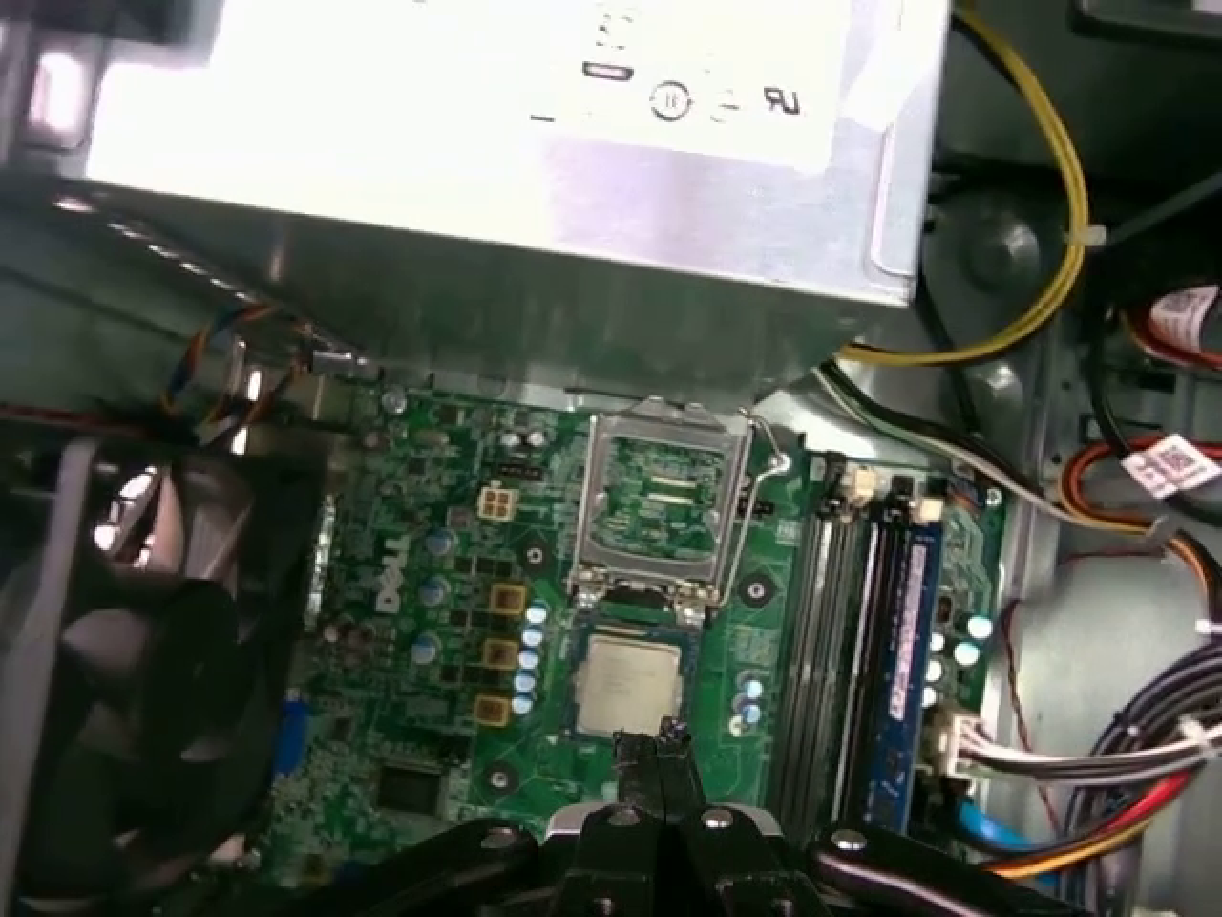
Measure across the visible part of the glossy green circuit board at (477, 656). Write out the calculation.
Physical span ≈ 15.8 cm
Opposite edges: (309, 631), (771, 700)
Apparent span = √((771 − 309)² + (700 − 631)²) = 467 px
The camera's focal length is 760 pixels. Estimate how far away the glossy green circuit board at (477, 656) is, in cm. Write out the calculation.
Depth = focal length × physical span ÷ apparent span = 760 × 15.8 ÷ 467 = 25.7 cm
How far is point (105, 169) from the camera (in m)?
0.12
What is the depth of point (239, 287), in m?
0.18
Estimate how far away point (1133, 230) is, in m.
0.24
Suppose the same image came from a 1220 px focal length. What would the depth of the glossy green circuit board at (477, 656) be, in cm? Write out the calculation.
Depth = focal length × physical span ÷ apparent span = 1220 × 15.8 ÷ 467 = 41.3 cm
